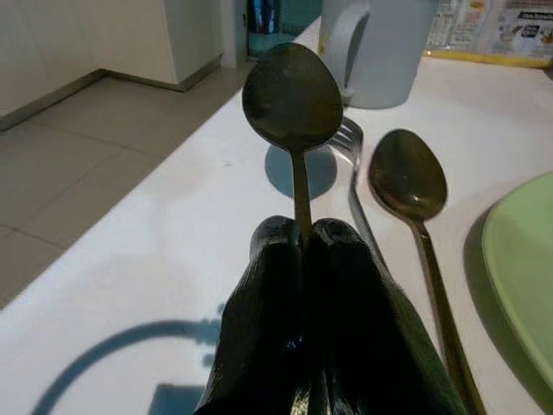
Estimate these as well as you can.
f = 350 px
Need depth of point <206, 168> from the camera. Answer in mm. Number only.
202
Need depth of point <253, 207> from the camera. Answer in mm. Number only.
175
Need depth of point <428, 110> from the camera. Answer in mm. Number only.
257
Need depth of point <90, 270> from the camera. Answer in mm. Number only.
148
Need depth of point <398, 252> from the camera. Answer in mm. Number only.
154
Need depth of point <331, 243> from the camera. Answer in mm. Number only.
82
